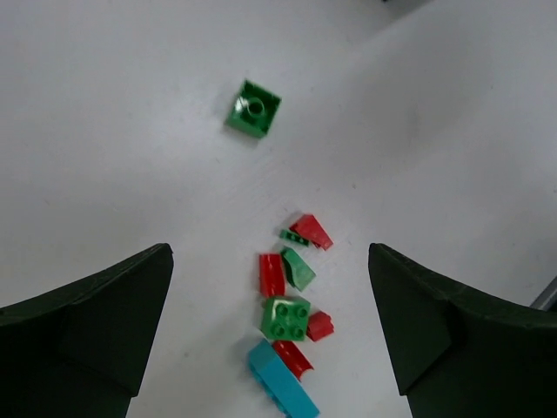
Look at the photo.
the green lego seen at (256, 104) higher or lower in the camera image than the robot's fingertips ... higher
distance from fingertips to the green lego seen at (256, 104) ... 5.7 inches
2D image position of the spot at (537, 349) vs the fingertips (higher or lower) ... lower
